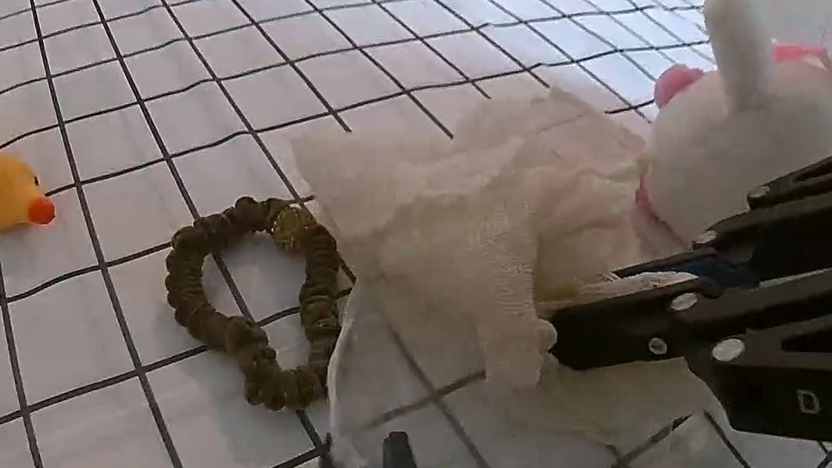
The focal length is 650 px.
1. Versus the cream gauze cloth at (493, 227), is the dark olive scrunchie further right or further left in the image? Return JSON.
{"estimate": "left"}
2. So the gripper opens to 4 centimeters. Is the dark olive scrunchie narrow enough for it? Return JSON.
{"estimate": false}
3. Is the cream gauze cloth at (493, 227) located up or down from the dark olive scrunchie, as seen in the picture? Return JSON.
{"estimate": "up"}
